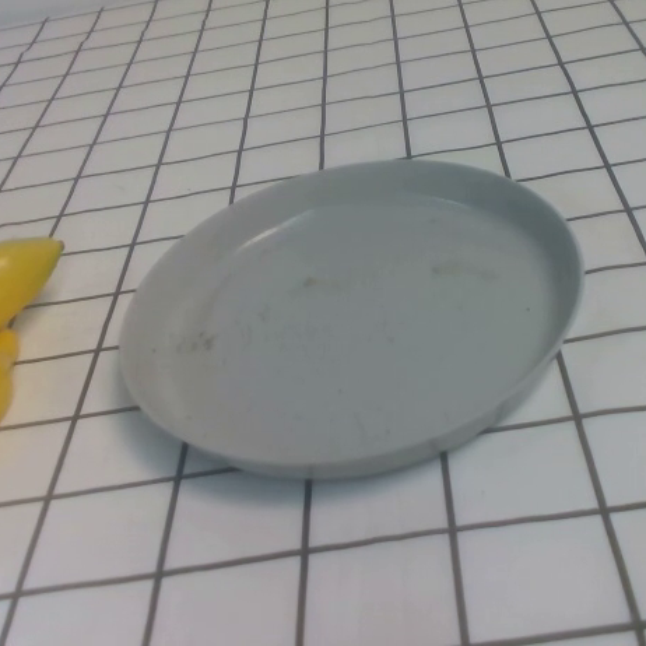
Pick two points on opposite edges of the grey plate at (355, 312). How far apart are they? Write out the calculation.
True span: about 18.7 cm
Edges: (123, 379), (582, 264)
Apparent span = sqrt((582 - 123)^2 + (379 - 264)^2) = 473 px
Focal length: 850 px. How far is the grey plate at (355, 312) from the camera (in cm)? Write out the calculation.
Depth = focal length * true span / apparent span = 850 * 18.7 / 473 = 33.6 cm
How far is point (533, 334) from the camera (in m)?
0.332
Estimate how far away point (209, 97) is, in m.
0.555
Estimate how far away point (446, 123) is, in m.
0.480
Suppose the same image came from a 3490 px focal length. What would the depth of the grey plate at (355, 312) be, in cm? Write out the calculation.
Depth = focal length * true span / apparent span = 3490 * 18.7 / 473 = 138.0 cm
